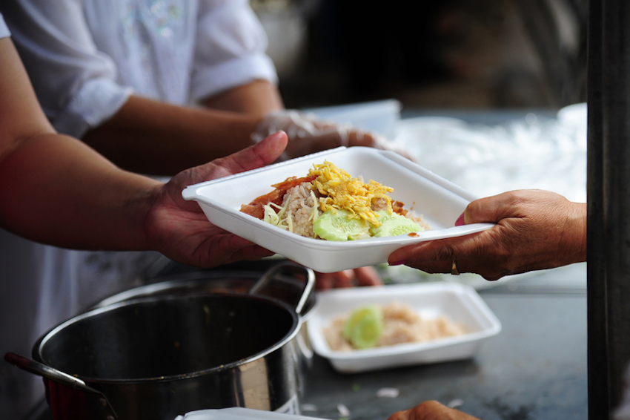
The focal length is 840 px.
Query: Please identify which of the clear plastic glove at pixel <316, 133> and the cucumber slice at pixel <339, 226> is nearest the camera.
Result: The cucumber slice
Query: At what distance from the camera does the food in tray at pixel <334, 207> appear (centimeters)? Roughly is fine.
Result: 53 centimetres
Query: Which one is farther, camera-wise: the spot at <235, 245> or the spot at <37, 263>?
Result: The spot at <37, 263>
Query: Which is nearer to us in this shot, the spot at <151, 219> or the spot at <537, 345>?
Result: The spot at <151, 219>
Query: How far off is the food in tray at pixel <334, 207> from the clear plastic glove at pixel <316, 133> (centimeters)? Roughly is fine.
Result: 27 centimetres
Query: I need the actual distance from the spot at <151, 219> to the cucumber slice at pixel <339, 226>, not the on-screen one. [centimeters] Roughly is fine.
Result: 16 centimetres
